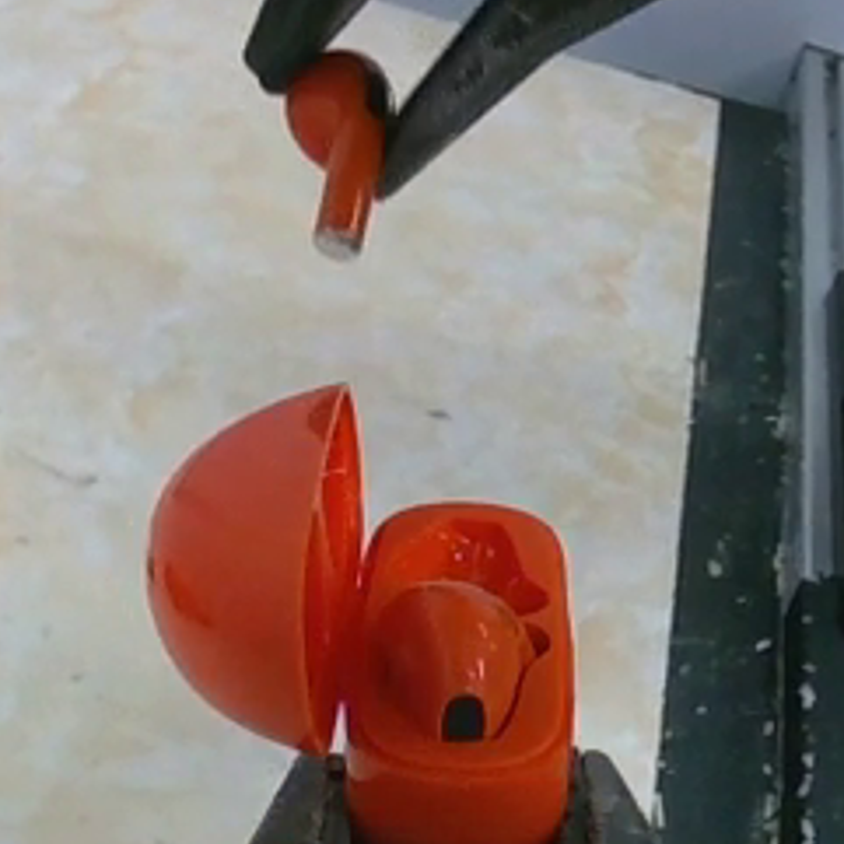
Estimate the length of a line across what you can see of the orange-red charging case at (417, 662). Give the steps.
Real span ≈ 4.7 cm
Edge pixels: (225, 431), (559, 832)
Span in pixels = √((559 − 225)² + (832 − 431)²) = 522 px
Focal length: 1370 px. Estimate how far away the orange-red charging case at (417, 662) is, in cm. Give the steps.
Depth = focal length × real span ÷ span in pixels = 1370 × 4.7 ÷ 522 = 12.3 cm
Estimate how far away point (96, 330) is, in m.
0.448
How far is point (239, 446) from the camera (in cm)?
12.5
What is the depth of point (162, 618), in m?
0.118
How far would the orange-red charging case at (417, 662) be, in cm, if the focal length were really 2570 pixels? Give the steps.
Depth = focal length × real span ÷ span in pixels = 2570 × 4.7 ÷ 522 = 23.1 cm
